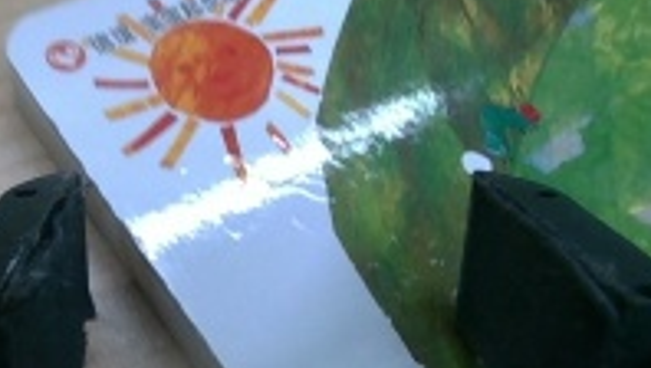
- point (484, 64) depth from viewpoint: 13.3 cm.
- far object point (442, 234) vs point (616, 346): Point (442, 234).
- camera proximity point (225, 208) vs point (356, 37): Point (225, 208).
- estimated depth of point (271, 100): 11.3 cm.
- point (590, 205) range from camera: 11.7 cm.
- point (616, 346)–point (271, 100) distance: 6.2 cm.
